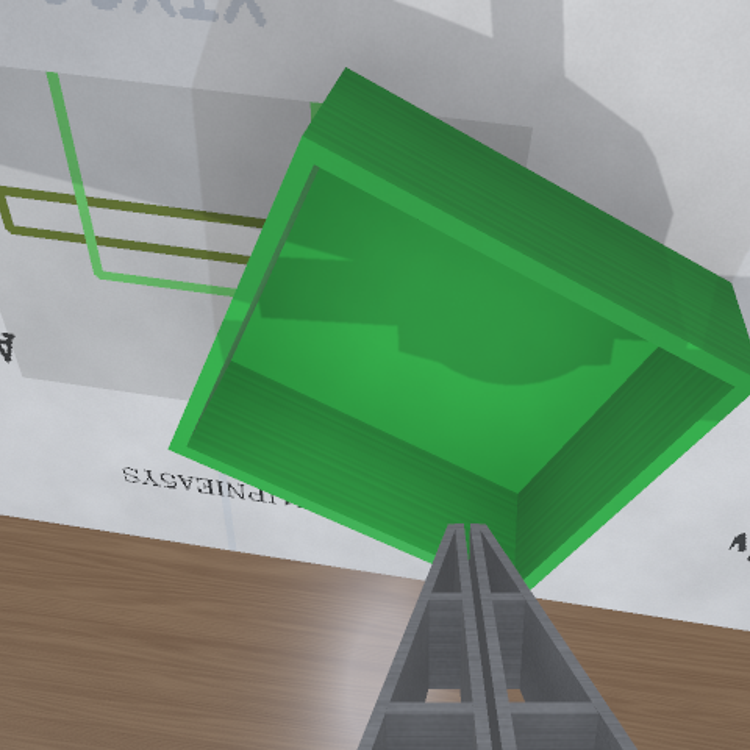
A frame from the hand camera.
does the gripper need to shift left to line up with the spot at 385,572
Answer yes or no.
yes
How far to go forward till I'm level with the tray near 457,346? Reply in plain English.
0.088 m in the pointing direction.
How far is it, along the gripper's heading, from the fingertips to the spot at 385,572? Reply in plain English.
Close to 0.130 m.
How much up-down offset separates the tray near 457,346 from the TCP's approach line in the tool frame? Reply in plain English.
Just 0.014 m up.
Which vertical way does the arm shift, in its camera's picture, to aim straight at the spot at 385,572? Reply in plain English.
Down, in its own frame.
